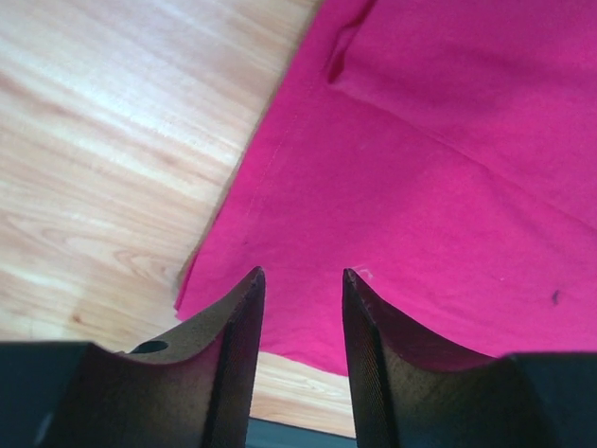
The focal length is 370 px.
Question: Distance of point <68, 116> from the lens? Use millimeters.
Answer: 184 mm

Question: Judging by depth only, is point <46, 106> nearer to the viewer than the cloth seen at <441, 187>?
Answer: yes

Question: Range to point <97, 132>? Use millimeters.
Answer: 190 mm

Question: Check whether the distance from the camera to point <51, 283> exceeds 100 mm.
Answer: yes

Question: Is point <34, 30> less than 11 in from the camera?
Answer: yes

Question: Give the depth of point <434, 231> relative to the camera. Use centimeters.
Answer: 24.8 cm

